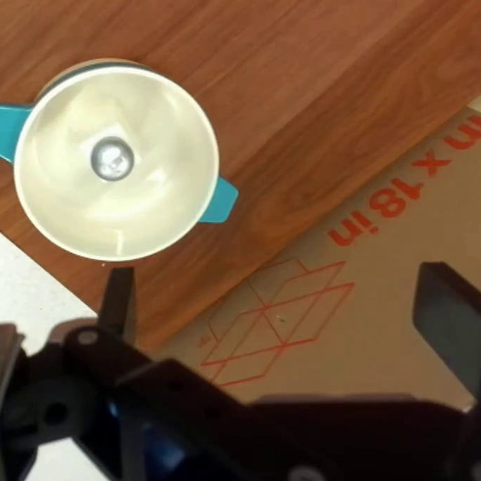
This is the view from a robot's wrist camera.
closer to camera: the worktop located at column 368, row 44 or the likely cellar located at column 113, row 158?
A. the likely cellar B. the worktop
A
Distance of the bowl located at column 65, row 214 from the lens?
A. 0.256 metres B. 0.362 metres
B
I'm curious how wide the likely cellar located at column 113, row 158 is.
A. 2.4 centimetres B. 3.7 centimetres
A
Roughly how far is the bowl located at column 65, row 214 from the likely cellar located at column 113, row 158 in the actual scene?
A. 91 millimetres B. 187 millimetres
A
